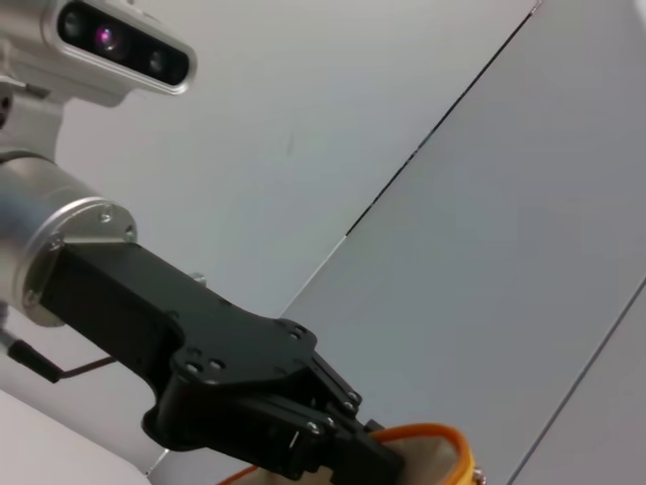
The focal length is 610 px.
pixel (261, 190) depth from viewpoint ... 30 inches
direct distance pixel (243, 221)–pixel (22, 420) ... 13 inches
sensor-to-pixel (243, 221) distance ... 30 inches
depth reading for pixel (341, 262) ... 32 inches
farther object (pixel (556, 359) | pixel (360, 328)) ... pixel (360, 328)
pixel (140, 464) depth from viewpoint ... 31 inches
